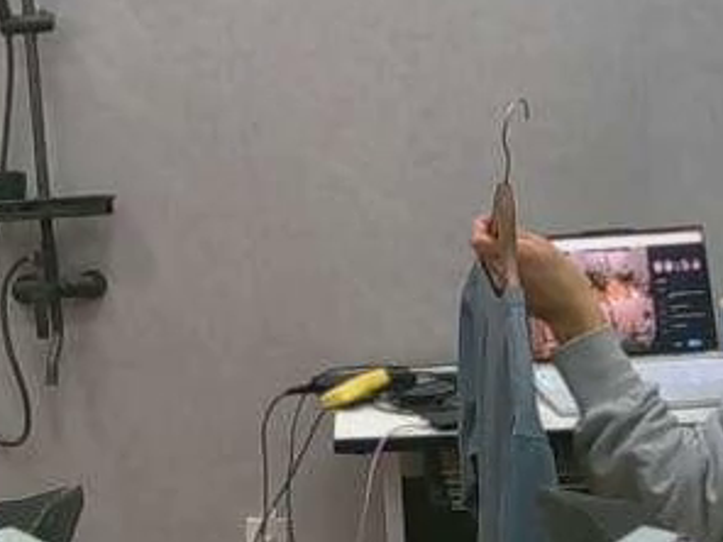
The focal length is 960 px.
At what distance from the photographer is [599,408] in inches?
40.55

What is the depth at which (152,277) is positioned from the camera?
1955mm

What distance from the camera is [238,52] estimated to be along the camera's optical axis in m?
1.911

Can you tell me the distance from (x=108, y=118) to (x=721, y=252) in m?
1.241

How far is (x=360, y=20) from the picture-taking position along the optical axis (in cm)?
190.4

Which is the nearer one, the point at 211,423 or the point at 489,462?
the point at 489,462

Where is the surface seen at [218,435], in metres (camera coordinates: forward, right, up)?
(1.986, -0.299, -0.345)

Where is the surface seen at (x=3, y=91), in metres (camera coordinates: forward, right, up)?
(1.919, -0.736, 0.370)

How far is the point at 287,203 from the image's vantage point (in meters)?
1.939

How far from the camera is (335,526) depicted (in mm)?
1996

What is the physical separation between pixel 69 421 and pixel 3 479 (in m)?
0.199

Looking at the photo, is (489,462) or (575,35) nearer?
(489,462)

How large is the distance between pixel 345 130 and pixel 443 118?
0.193 m

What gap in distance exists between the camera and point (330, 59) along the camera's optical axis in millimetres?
1912

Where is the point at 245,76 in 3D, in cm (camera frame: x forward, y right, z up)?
(191.6, -23.4, 38.8)

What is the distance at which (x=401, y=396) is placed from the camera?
5.387ft

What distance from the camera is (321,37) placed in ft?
6.257

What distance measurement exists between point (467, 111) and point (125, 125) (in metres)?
0.685

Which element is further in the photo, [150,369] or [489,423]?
[150,369]

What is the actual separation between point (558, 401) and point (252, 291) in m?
0.697

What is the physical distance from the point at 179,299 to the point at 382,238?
0.433 m
